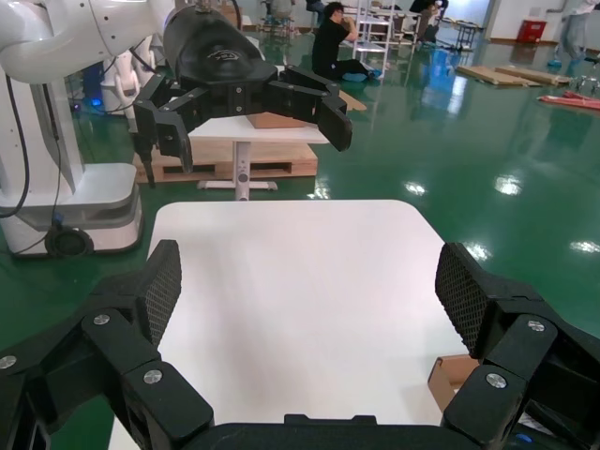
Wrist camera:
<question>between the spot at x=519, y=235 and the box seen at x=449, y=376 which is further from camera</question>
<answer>the spot at x=519, y=235</answer>
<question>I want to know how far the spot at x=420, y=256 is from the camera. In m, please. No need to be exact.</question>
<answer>approximately 0.8m</answer>
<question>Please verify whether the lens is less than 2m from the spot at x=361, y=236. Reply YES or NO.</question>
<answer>YES</answer>
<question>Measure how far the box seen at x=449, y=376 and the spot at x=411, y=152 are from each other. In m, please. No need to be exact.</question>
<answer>approximately 2.9m</answer>
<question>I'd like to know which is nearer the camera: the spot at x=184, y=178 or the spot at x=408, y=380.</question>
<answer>the spot at x=408, y=380</answer>
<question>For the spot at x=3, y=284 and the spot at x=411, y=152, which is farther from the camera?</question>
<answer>the spot at x=411, y=152</answer>
